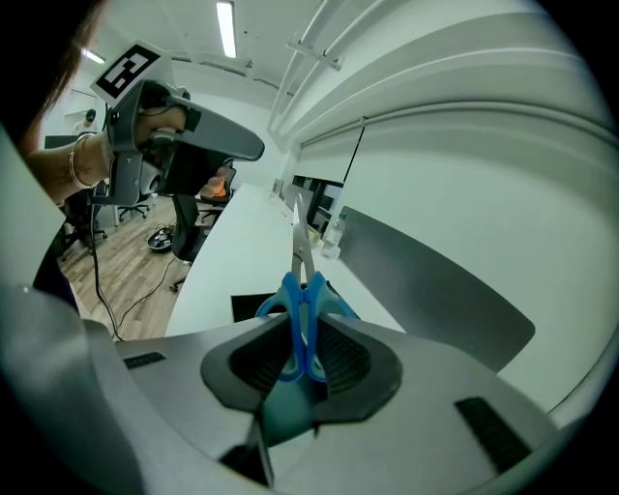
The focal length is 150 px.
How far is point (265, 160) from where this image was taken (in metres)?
2.910

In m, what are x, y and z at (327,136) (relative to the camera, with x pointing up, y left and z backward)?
(1.382, -0.245, -1.626)

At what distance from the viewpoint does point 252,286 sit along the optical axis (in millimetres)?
375

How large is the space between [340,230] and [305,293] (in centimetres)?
57.1

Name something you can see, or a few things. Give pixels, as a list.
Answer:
- scissors (302,289)

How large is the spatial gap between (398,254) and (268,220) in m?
0.762

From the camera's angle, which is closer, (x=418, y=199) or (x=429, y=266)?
(x=429, y=266)

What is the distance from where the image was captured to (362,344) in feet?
0.201

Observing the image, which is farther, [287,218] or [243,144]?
[287,218]

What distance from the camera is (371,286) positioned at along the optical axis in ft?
1.703

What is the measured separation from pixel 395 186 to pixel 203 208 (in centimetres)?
310.3

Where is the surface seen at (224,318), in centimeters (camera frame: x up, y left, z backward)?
(-15.6, 17.4, -26.0)

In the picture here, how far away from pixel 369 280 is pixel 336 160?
133.5 centimetres

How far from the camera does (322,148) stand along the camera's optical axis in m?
1.733

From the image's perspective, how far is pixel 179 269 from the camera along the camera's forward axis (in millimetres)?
1171

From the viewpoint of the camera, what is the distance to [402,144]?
70.8 cm

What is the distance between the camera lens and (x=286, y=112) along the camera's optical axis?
68.53 inches

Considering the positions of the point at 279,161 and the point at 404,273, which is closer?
the point at 404,273
